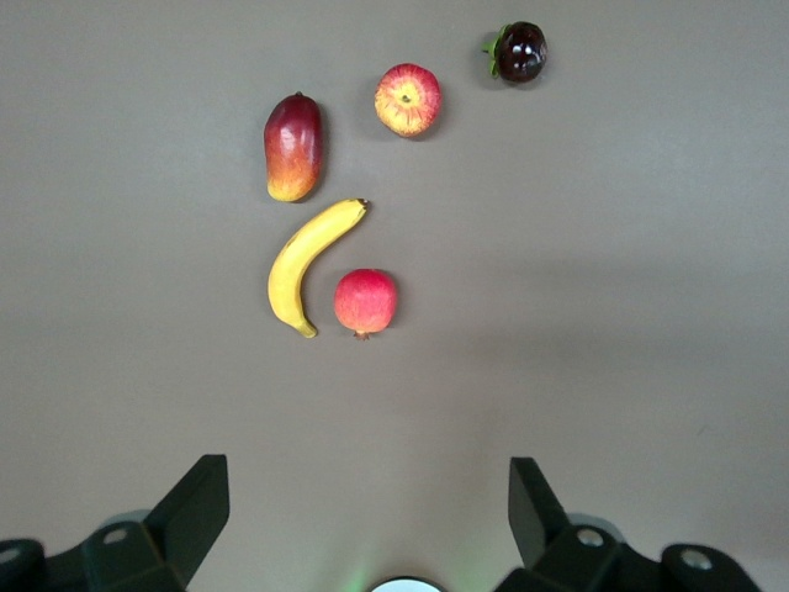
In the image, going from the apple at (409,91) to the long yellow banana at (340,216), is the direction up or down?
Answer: Down.
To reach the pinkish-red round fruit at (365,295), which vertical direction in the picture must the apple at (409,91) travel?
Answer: Down.
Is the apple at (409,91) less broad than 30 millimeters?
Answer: No.
